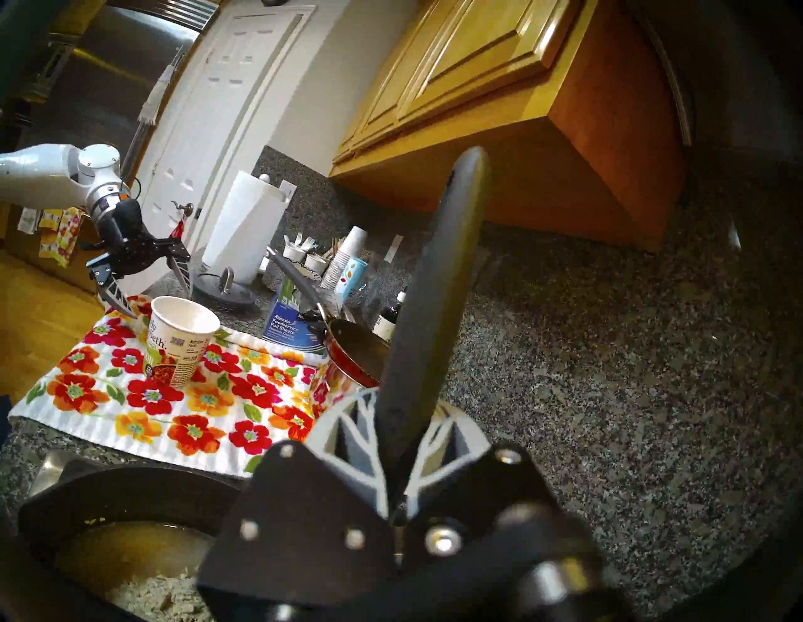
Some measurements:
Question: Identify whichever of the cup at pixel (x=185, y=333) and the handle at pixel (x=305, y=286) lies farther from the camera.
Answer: the handle

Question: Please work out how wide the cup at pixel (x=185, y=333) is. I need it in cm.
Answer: 7 cm

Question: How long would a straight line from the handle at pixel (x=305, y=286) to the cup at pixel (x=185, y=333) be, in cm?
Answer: 23 cm

